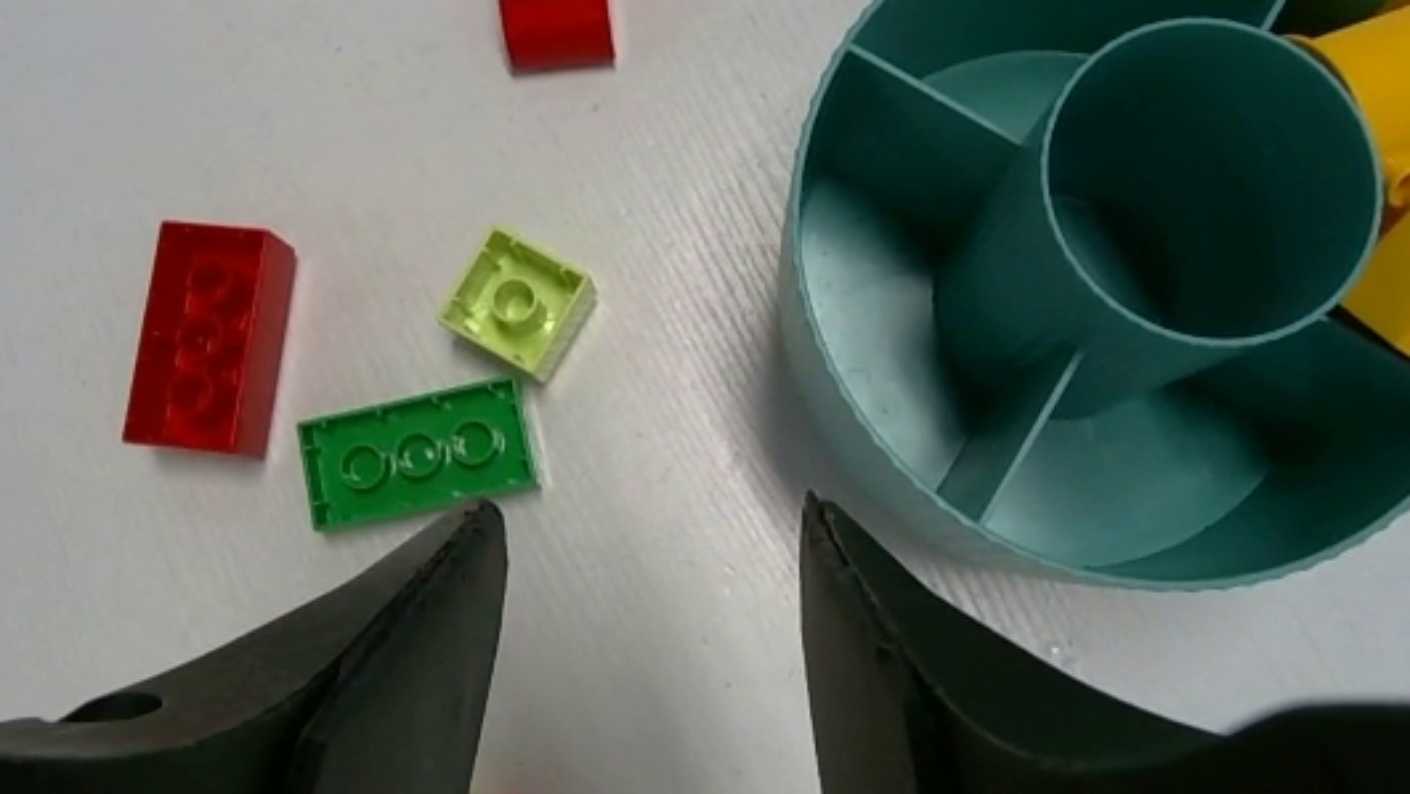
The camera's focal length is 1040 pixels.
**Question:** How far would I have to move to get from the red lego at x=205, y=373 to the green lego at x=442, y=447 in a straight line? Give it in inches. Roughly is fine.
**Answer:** around 3 inches

